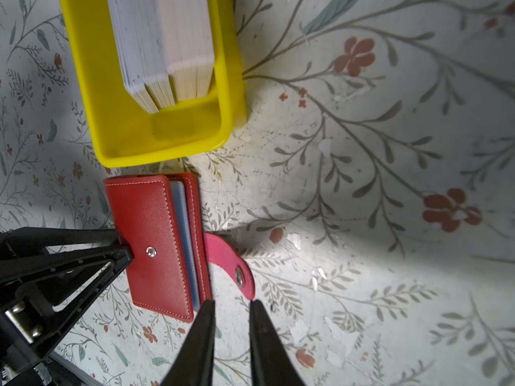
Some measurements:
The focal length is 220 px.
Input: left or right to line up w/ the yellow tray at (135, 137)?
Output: left
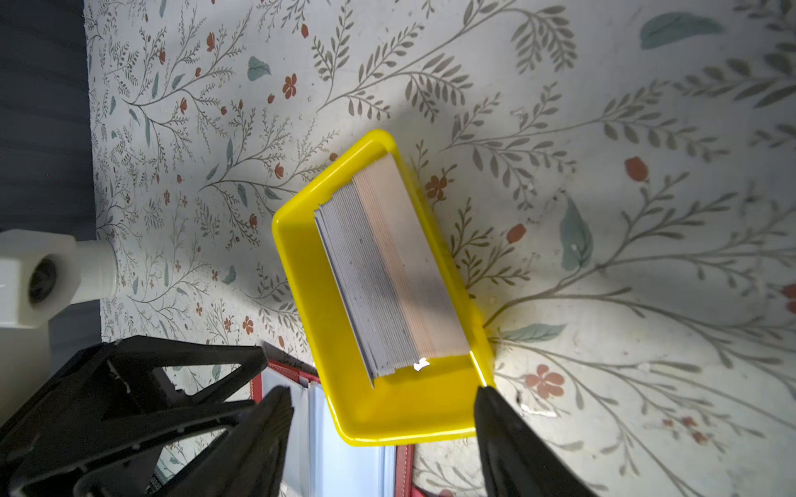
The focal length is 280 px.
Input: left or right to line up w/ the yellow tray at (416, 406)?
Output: right
